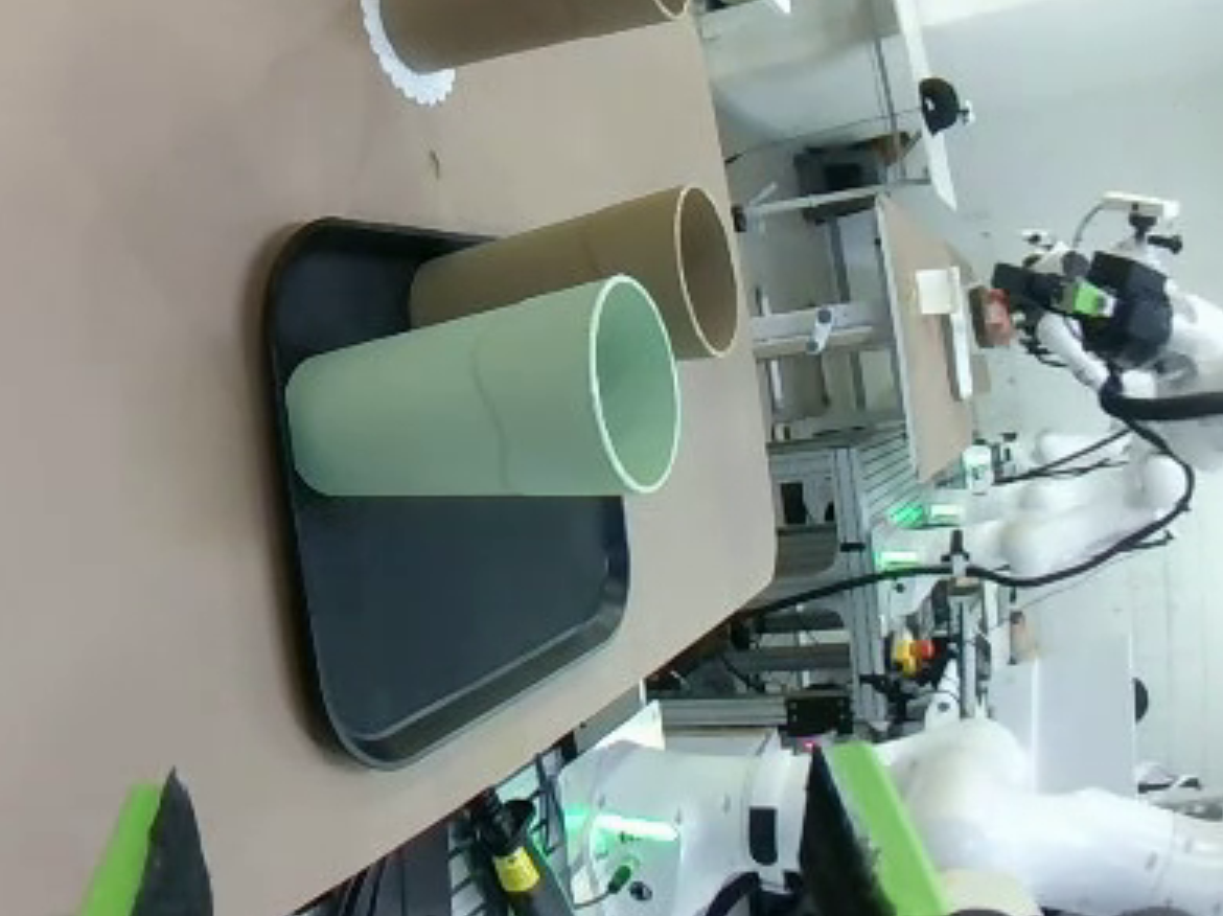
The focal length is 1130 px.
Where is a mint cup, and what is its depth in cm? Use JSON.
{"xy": [487, 403], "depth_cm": 43.5}
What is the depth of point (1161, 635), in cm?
458.7
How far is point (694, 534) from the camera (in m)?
0.92
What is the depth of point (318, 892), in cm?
47.2
